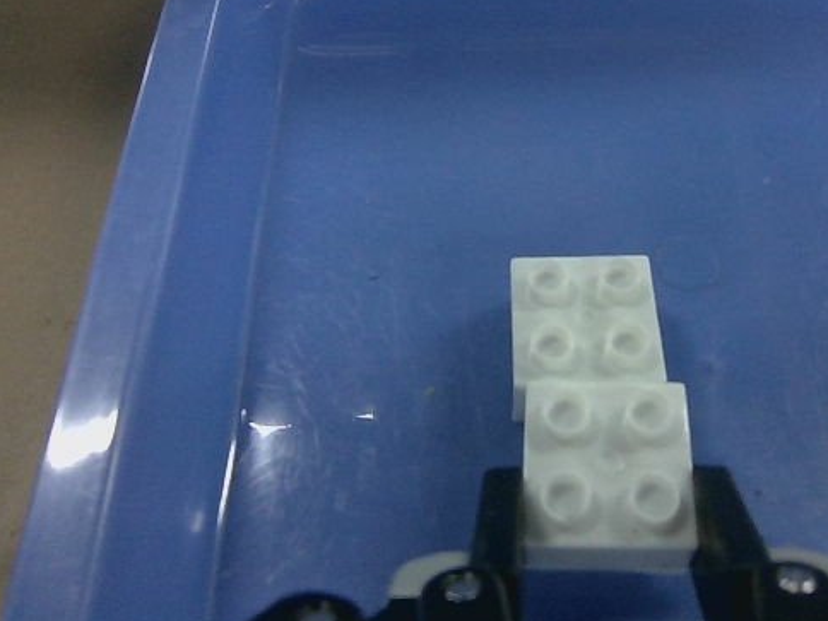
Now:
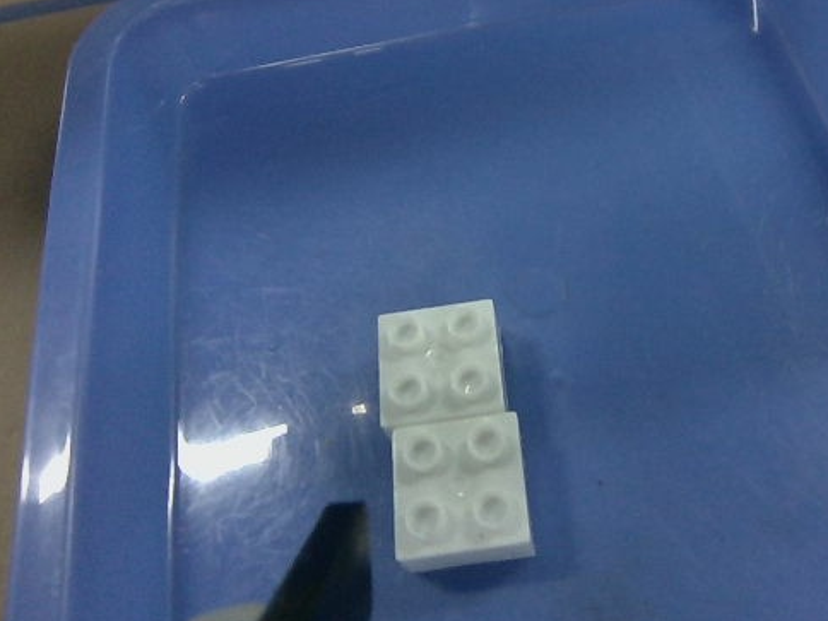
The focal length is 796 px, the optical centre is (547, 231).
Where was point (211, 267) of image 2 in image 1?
[310, 180]
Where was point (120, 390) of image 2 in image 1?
[198, 291]
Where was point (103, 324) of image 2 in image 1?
[191, 210]
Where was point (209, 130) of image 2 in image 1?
[322, 37]
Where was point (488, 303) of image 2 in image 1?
[644, 260]
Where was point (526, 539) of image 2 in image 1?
[690, 544]
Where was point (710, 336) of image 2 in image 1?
out of view
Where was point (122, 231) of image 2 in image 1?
[222, 116]
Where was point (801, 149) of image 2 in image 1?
out of view
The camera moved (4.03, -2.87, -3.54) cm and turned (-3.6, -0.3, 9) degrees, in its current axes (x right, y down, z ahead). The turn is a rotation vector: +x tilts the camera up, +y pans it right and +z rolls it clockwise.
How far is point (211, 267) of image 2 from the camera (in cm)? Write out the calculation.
In image 1: (310, 180)
Lens distortion: small
With the camera's turn undone = (310, 180) rotated by (3.6, 0.3, -9) degrees = (304, 167)
Parallax in y = 167 - 267 = -100 px
Pixels from centre = 167 - 231 = -64 px
Depth = (focal length * move down - pixels from centre * move ahead) / parallax = (796 * (-2.87) - (-64) * (-3.54)) / (-100) = (-2284.52 - 226.56) / (-100) = -2511.08 / (-100) = 25.1 cm
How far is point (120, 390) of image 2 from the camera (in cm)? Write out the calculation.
In image 1: (198, 291)
Lens distortion: small
With the camera's turn undone = (198, 291) rotated by (3.6, 0.3, -9) degrees = (214, 294)
Parallax in y = 294 - 390 = -96 px
Pixels from centre = 294 - 231 = 63 px
Depth = (focal length * move down - pixels from centre * move ahead) / parallax = (796 * (-2.87) - 63 * (-3.54)) / (-96) = (-2284.52 - (-223.02)) / (-96) = -2061.5 / (-96) = 21.5 cm
